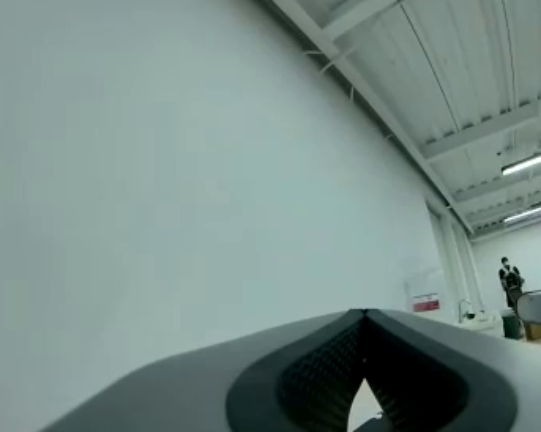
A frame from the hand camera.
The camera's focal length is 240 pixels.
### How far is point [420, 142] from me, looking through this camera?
roughly 216.0 cm

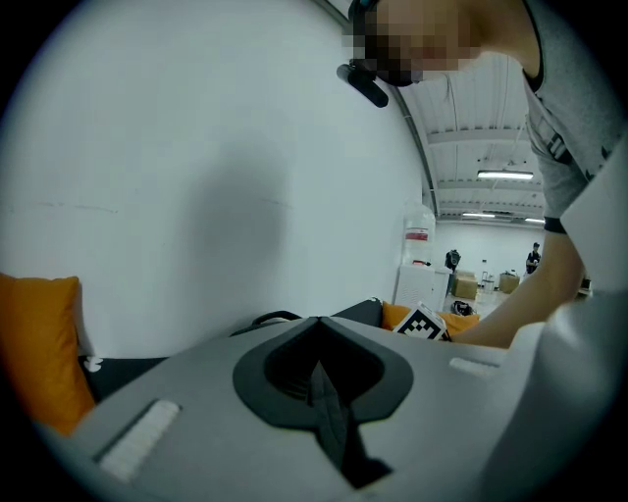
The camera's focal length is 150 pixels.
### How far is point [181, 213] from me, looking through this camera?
roughly 21.7 cm

